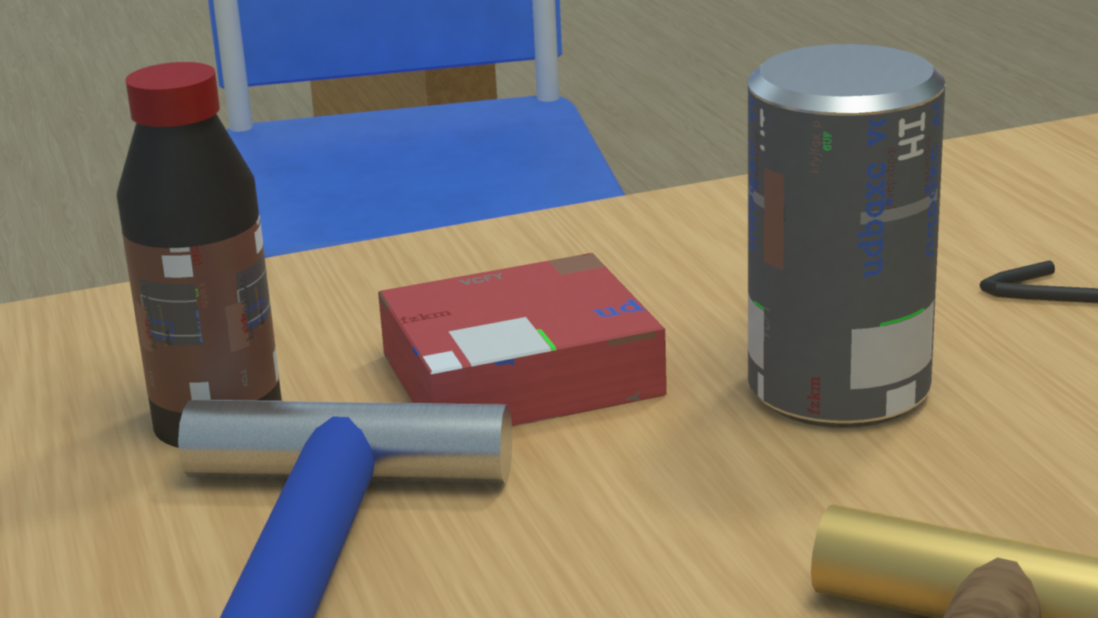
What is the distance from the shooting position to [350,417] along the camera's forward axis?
24.18 inches

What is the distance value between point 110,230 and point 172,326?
2633mm

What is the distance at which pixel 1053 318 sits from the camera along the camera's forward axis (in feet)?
2.35

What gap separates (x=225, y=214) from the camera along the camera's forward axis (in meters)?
0.62

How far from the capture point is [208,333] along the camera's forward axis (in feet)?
2.07

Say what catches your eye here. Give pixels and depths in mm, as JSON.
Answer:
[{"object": "can", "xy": [843, 231], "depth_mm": 608}, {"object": "bottle", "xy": [193, 249], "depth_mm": 618}]

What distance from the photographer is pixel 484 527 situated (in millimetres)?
595

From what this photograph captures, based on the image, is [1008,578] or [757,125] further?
[757,125]

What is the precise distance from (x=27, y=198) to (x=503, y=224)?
268.7 cm

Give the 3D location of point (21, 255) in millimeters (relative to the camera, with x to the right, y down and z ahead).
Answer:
(-894, -91, 3101)

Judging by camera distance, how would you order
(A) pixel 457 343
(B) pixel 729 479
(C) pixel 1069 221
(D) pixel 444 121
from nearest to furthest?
1. (B) pixel 729 479
2. (A) pixel 457 343
3. (C) pixel 1069 221
4. (D) pixel 444 121

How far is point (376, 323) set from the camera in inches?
29.15

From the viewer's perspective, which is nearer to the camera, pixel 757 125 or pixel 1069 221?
pixel 757 125

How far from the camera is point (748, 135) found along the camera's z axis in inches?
24.71

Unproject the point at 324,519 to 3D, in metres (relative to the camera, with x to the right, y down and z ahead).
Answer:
(-0.069, 0.065, 0.561)

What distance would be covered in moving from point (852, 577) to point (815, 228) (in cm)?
13.0

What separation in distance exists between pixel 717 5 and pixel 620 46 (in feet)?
1.23

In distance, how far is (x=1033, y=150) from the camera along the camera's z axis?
884 mm
